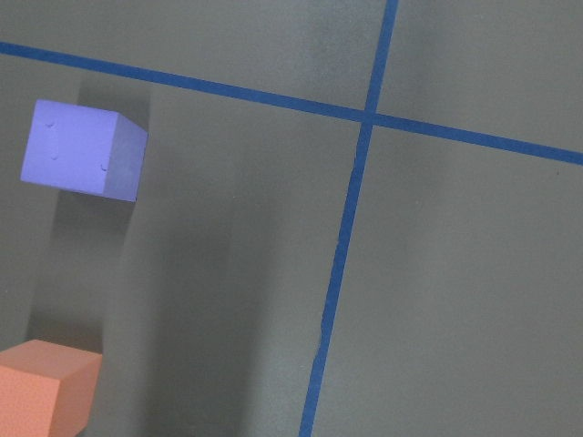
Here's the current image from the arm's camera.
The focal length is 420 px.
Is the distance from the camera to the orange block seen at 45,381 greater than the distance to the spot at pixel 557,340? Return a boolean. false
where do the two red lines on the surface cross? the lines are actually blue, and they cross toward the top of the photo, right of center.
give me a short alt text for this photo two colored blocks on a grey surface with crossing blue lines.
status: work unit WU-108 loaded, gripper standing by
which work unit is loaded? WU-108
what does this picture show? a purple block and an orange block sit on the left side of a grey surface marked with two crossing blue lines.
